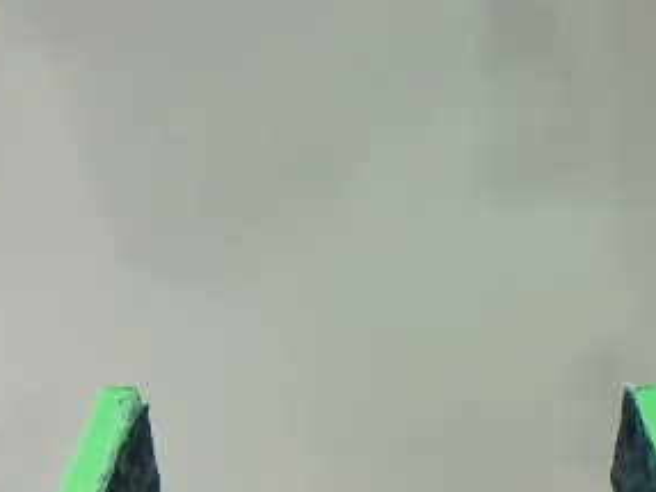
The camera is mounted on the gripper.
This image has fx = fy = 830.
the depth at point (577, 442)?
The camera is 34.5 cm from point (577, 442).
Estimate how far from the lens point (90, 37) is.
Estimated at 40.8 cm.
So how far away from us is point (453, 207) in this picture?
That's 36.9 cm.
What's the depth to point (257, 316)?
Looks like 37.7 cm.
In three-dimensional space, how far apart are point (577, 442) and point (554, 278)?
It comes to 7.4 cm.
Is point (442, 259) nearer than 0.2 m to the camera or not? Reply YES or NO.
NO.
